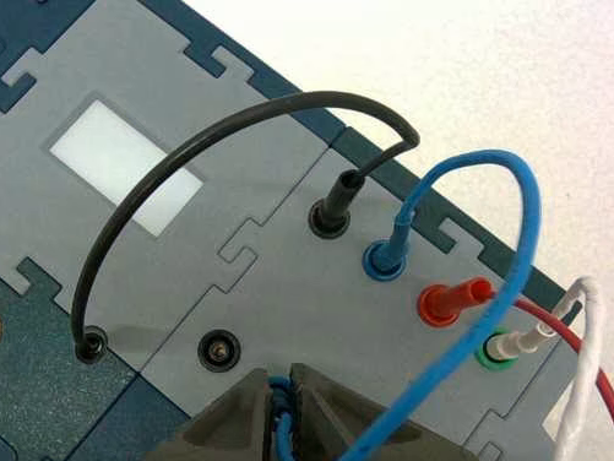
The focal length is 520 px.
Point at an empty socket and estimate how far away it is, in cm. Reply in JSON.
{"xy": [221, 351], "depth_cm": 16.5}
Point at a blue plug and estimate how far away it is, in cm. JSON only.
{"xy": [384, 254], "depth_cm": 15.9}
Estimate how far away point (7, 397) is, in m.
0.16
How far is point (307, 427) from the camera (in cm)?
11.4
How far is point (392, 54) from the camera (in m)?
0.27
